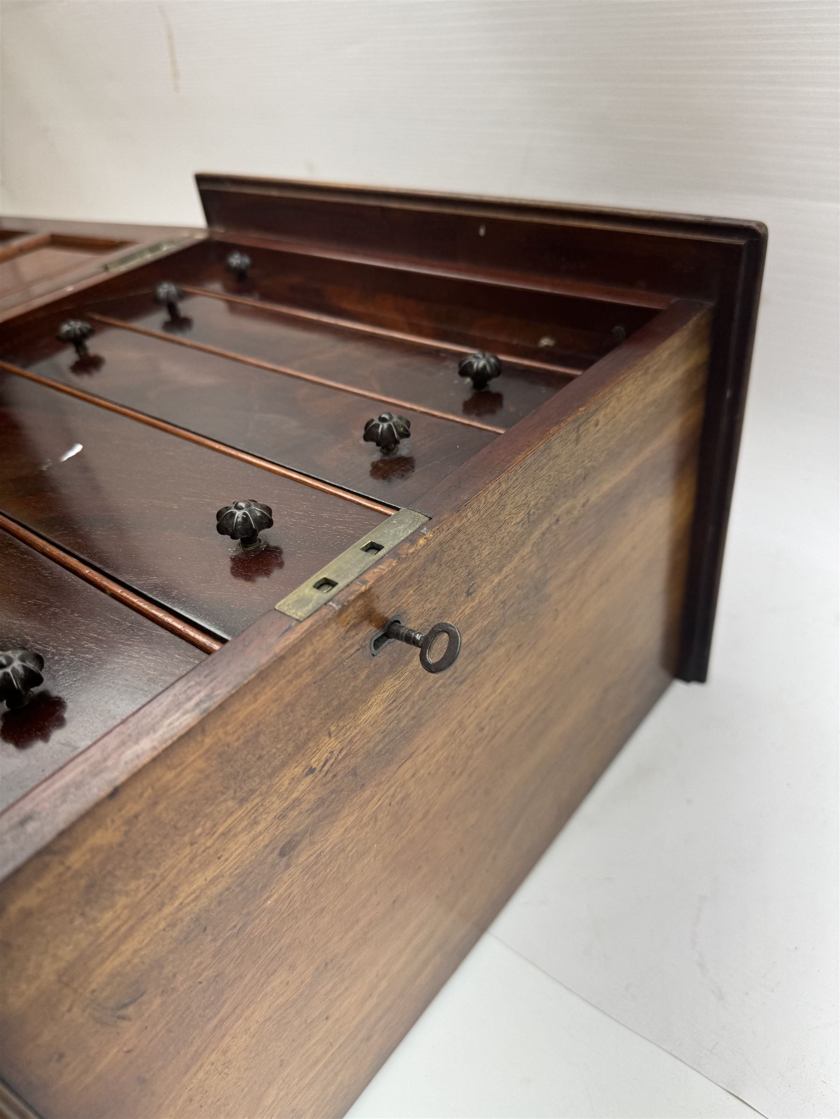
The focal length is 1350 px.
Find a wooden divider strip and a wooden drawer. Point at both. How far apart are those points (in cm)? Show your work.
Wooden divider strip: at (292, 373), depth: about 59.2 cm
Wooden drawer: at (347, 355), depth: about 60.8 cm
Difference in the image plane: about 2.5 cm
Depth difference = 60.8 - 59.2 = 1.6 cm
Distance = sqrt(difference in the image plane^2 + depth difference^2) = sqrt(2.5^2 + 1.6^2) = 3.0 cm
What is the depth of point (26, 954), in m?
0.388
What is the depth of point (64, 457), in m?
0.542
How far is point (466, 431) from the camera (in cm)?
53.8
